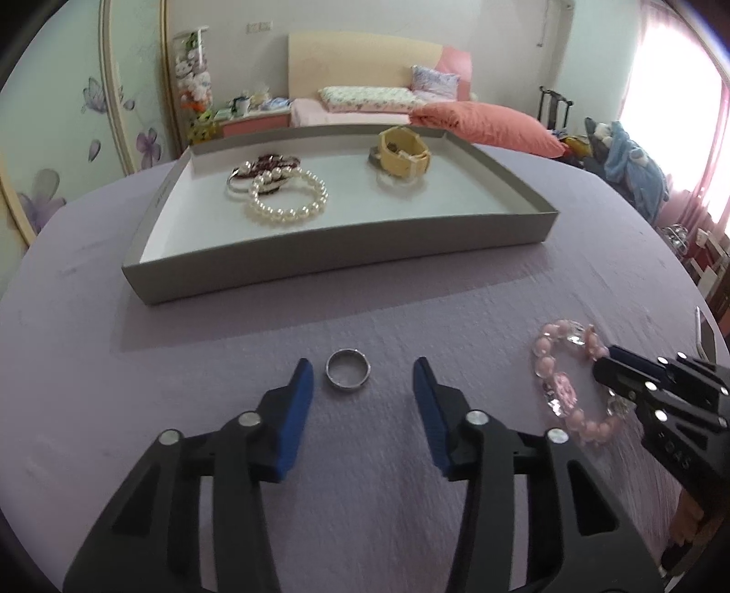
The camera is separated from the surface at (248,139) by 26.2 cm.
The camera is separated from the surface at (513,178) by 23.5 cm.
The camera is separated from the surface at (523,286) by 18.0 cm.
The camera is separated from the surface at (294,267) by 15.9 cm.
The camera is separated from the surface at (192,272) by 13.6 cm.
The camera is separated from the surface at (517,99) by 200.2 cm.
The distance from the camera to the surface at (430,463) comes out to 10.5 cm.
